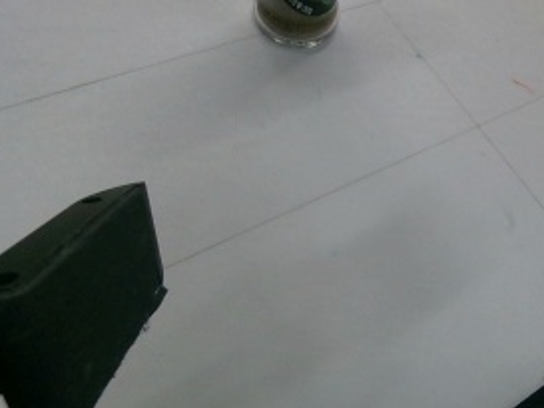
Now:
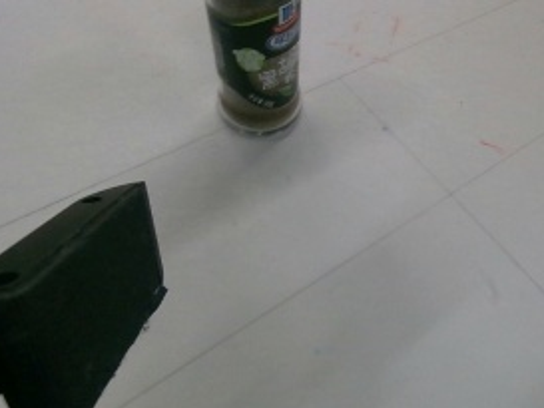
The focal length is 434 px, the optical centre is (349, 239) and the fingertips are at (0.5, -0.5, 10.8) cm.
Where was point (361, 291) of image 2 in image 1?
[381, 205]
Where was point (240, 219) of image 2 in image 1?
[267, 123]
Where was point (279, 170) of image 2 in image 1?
[310, 82]
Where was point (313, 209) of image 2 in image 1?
[340, 123]
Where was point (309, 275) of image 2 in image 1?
[331, 183]
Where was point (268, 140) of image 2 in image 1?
[301, 51]
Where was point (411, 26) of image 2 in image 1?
out of view
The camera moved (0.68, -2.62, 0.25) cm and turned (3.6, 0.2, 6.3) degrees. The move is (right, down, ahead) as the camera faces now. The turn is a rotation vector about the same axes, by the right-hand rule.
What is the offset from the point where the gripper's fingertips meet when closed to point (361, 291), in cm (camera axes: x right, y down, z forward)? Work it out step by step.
Same point in image 1: (381, 205)
Lens distortion: small
Corrected for the turn = (381, 205) rotated by (-3.6, -0.2, -6.3) degrees = (377, 229)
Parallax in y = 229 - 291 = -62 px
Pixels from centre = 229 - 239 = -10 px
Depth = (focal length × move down - pixels from centre × move ahead) / parallax = (434 × (-2.62) - (-10) × 0.25) / (-62) = (-1137.08 - (-2.5)) / (-62) = -1134.58 / (-62) = 18.3 cm
Right of the camera = (x - centre x) × depth / focal length = (361 - 349) × 18.3 / 434 = 0.5 cm
Down from the camera = (y - centre y) × depth / focal length = (291 - 239) × 18.3 / 434 = 2.2 cm
Offset = (right, down, depth) - fingertips = (0.5, 2.2, 18.3) - (0.5, -0.5, 10.8) = (0.0, 2.7, 7.5) cm
Between the fingers? no
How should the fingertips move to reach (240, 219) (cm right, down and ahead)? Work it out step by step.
Same point in image 1: (267, 123)
Lens distortion: small
Corrected for the turn = (267, 123) rotated by (-3.6, -0.2, -6.3) degrees = (256, 161)
Parallax in y = 161 - 219 = -58 px
Pixels from centre = 161 - 239 = -78 px
Depth = (focal length × move down - pixels from centre × move ahead) / parallax = (434 × (-2.62) - (-78) × 0.25) / (-58) = (-1137.08 - (-19.5)) / (-58) = -1117.58 / (-58) = 19.3 cm
Right of the camera = (x - centre x) × depth / focal length = (240 - 349) × 19.3 / 434 = -4.8 cm
Down from the camera = (y - centre y) × depth / focal length = (219 - 239) × 19.3 / 434 = -0.9 cm
Offset = (right, down, depth) - fingertips = (-4.8, -0.9, 19.3) - (0.5, -0.5, 10.8) = (-5.3, -0.4, 8.5) cm
Between the fingers? no
